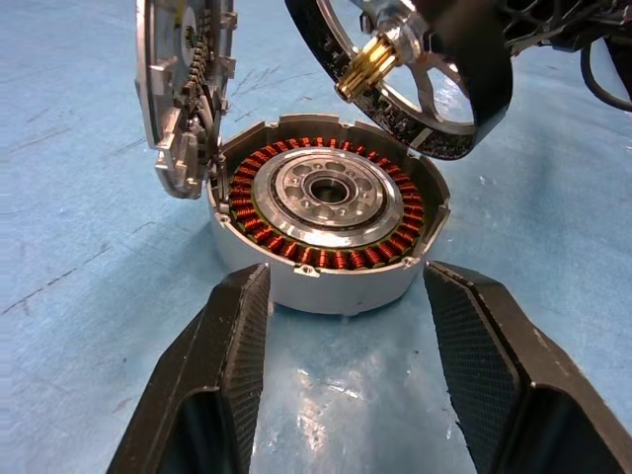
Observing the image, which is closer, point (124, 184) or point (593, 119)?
point (124, 184)

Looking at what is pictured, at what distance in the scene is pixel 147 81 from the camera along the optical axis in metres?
0.079

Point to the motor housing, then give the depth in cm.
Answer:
(326, 212), 14.9 cm

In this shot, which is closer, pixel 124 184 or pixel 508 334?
pixel 508 334

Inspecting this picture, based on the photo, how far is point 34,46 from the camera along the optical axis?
27.4 cm

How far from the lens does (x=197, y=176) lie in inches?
5.29

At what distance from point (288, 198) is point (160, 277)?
5.8 cm

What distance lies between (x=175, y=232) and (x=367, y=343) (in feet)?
0.305

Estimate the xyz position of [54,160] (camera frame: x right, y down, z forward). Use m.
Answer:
(-0.130, -0.040, 0.192)

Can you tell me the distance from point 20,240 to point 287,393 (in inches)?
4.91

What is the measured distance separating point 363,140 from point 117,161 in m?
0.124

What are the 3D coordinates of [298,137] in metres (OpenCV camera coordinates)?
(-0.008, -0.049, 0.186)

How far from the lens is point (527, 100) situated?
0.998ft

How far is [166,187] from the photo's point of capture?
0.341 feet

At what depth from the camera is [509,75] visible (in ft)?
0.346

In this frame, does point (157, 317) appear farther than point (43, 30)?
No

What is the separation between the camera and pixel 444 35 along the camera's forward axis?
0.307 ft

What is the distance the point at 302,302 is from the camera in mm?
133
